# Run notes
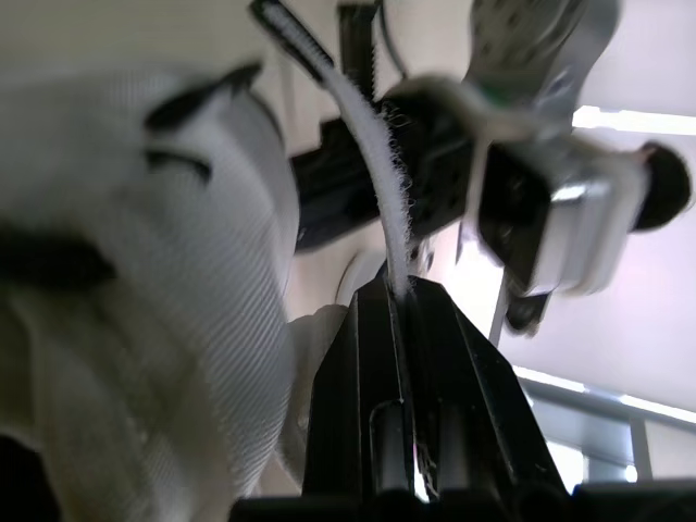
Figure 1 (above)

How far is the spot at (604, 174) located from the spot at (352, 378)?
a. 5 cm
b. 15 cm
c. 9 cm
c.
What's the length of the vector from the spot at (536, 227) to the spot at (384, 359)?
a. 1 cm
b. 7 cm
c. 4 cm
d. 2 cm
b.
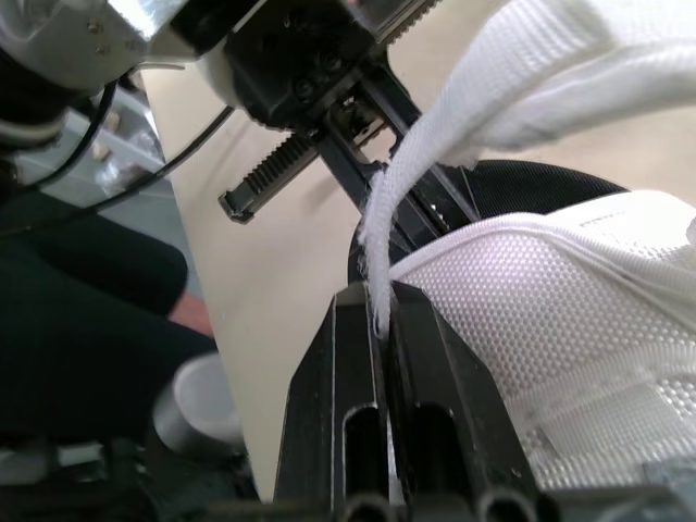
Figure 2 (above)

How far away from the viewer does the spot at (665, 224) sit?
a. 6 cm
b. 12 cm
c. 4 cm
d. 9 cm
d.
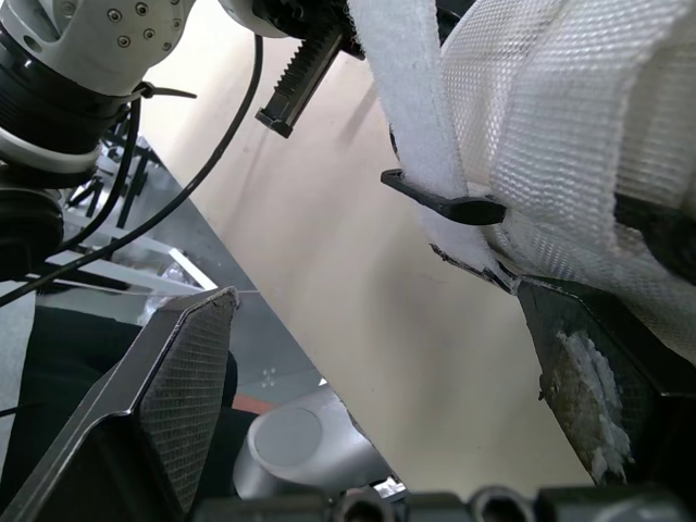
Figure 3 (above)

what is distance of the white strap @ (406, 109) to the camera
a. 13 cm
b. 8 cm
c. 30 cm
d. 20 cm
b.
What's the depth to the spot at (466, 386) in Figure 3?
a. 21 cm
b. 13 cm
b.
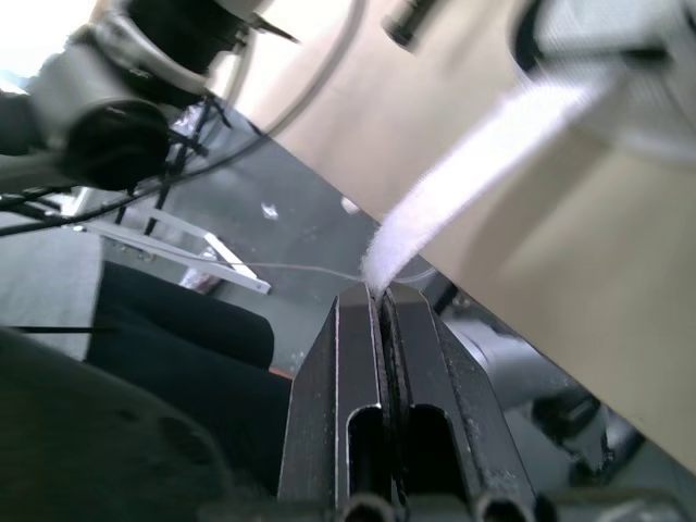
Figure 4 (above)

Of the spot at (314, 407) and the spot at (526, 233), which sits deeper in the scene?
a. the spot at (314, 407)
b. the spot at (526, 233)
b.
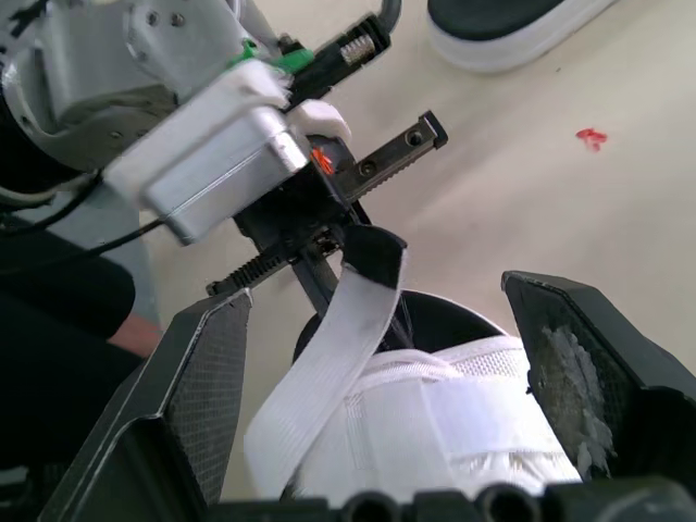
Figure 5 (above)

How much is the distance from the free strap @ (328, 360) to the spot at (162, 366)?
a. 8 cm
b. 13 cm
a.
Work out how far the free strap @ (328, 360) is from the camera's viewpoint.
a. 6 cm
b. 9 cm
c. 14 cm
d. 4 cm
c.
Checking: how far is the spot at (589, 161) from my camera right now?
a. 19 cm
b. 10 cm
a.
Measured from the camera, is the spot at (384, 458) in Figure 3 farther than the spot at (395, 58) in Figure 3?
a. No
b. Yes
b.
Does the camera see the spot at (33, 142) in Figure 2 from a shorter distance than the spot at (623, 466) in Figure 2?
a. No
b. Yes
a.
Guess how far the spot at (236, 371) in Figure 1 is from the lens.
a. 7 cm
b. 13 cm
a.
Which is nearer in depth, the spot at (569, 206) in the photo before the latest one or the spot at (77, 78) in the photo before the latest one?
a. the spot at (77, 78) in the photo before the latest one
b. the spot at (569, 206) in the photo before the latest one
b.
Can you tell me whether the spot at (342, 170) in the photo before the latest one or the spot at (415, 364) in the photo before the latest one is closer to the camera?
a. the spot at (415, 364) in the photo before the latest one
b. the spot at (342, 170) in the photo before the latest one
a.
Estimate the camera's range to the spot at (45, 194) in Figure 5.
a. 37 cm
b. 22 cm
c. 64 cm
b.
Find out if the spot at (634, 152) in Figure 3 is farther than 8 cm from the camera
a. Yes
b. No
b.
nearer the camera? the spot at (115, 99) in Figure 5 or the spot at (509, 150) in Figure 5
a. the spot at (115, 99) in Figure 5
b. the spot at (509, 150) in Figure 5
a.
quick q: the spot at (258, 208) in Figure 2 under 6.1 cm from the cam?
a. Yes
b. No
b.
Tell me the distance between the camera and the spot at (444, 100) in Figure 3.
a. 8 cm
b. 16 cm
a.
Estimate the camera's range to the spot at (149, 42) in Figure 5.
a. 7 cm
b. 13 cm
b.
